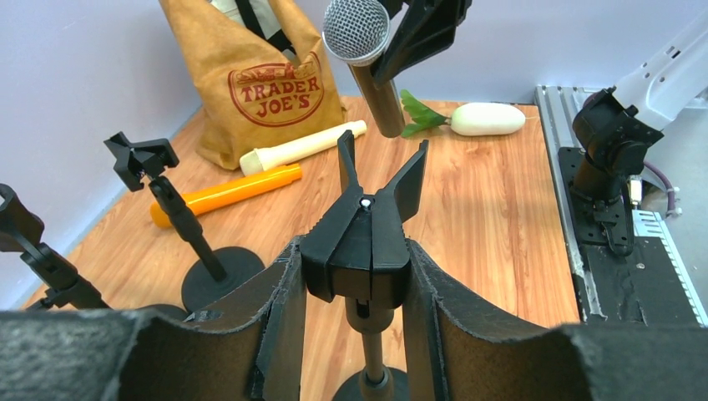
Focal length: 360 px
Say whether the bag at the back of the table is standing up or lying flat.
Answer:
The bag is standing up.
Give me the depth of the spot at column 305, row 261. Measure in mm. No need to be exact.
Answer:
119
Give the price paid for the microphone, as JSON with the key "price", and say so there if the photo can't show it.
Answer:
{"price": "can't tell from the photo"}
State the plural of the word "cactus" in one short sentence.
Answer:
The plural of "cactus" is "cacti" or "cactuses".
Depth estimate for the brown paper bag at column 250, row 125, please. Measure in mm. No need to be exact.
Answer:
585
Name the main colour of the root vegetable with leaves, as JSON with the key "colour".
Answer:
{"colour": "white"}
